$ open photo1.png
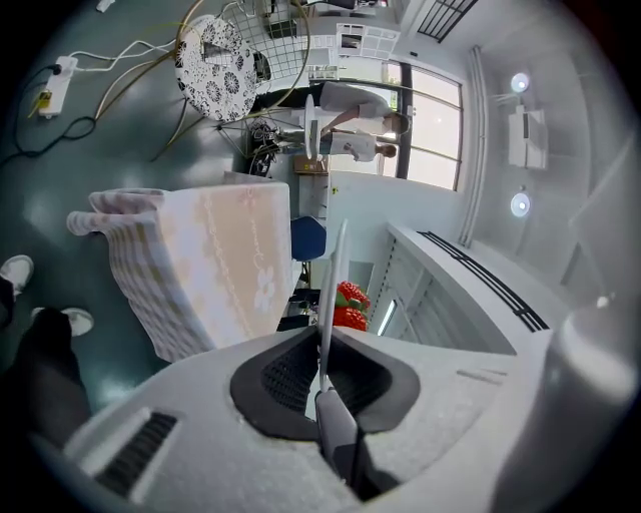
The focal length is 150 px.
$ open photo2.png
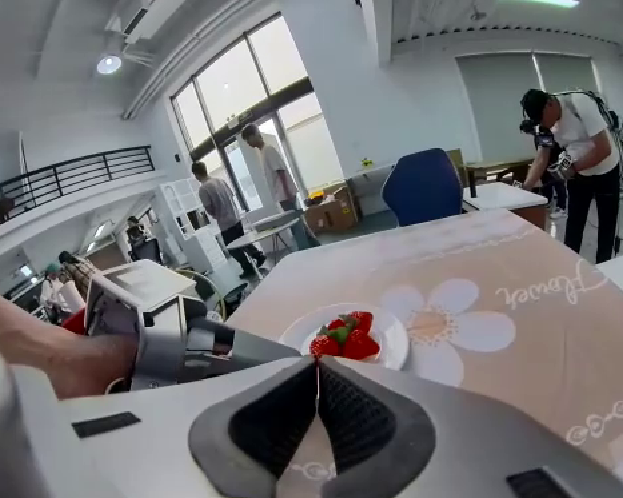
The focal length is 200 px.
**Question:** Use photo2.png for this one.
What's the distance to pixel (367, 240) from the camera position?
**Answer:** about 1.7 feet

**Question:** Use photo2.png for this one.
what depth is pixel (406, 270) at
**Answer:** about 1.1 feet

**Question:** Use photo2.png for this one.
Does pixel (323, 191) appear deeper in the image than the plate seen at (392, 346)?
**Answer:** yes

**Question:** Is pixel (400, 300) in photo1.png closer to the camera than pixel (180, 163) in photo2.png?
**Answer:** yes

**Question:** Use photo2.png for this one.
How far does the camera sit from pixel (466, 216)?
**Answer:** about 1.4 feet

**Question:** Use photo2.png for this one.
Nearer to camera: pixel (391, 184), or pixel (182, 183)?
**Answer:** pixel (391, 184)

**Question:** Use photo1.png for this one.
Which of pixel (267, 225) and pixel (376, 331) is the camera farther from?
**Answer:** pixel (376, 331)

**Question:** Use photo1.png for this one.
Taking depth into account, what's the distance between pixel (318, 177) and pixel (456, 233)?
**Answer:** about 14.7 feet

